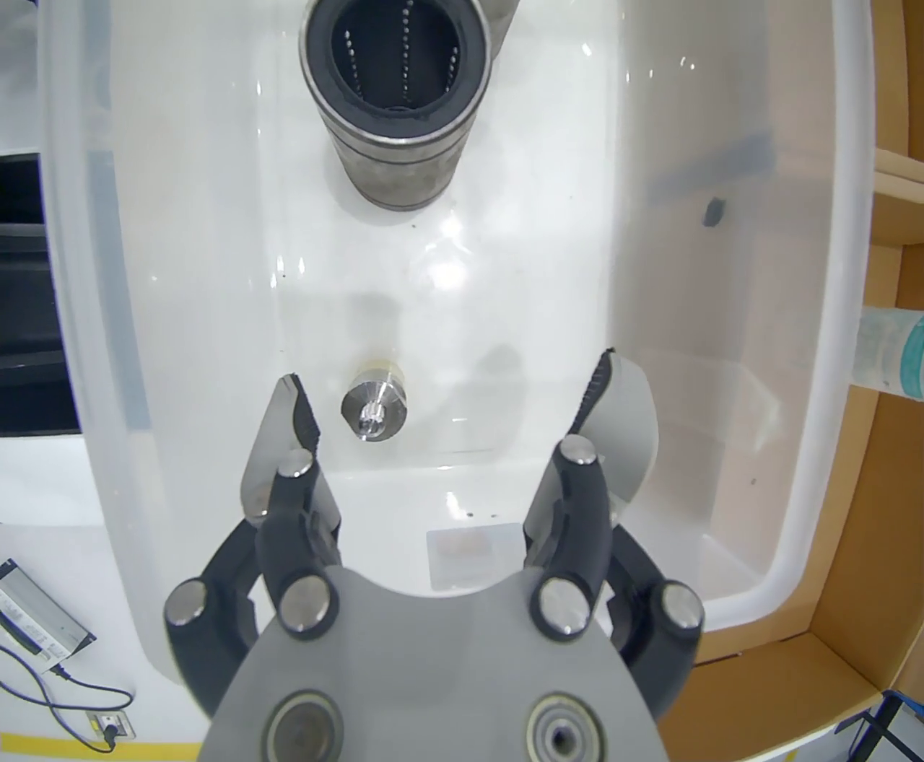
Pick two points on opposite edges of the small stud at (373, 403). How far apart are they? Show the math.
True size ≈ 2.5 cm
Opposite edges: (341, 403), (406, 403)
Size in the image = 406 - 341 = 65 px
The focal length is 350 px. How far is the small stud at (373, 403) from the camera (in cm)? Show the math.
Distance from the camera = focal length · true size / size in the image = 350 · 2.5 / 65 = 13.5 cm
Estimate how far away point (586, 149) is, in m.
0.162
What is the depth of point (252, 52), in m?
0.139
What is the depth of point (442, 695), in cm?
4.7
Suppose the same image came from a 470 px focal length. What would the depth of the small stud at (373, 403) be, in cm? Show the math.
Distance from the camera = focal length · true size / size in the image = 470 · 2.5 / 65 = 18.1 cm
